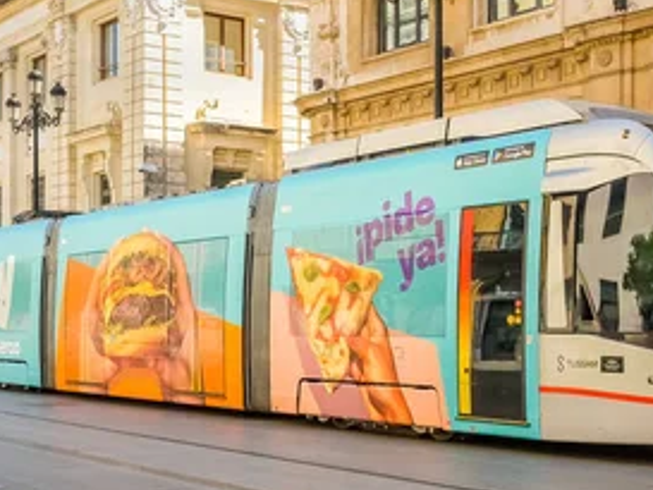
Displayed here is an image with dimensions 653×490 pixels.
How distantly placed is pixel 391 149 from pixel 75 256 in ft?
27.2

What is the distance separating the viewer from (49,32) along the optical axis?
38912 millimetres

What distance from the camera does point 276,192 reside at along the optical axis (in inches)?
606

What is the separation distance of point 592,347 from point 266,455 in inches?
135

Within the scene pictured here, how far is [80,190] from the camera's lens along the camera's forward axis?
37.4 m

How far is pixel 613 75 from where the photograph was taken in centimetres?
2016

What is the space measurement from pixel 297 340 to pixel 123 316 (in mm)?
4834

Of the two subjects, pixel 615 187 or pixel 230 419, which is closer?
pixel 615 187

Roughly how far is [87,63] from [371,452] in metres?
28.1

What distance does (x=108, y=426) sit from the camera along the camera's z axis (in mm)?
14610

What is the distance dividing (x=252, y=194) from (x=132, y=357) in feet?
13.5

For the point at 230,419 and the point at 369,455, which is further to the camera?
the point at 230,419

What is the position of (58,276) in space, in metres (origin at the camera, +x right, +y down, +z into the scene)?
(-4.93, 0.57, 20.70)

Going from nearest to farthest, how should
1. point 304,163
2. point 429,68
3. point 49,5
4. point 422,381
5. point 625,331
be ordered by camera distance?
1. point 625,331
2. point 422,381
3. point 304,163
4. point 429,68
5. point 49,5

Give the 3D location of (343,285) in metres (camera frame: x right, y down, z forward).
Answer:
(0.20, 0.51, 13.99)

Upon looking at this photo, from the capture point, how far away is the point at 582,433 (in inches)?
432

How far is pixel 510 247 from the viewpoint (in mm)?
11775

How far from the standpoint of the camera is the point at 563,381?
36.4 ft

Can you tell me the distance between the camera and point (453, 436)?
1321cm

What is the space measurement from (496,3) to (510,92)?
2.13 metres

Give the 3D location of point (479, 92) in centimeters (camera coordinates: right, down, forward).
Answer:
(299, -297, 2253)

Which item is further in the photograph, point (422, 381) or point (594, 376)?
point (422, 381)

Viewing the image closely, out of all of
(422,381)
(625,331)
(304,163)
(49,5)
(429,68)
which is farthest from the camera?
(49,5)
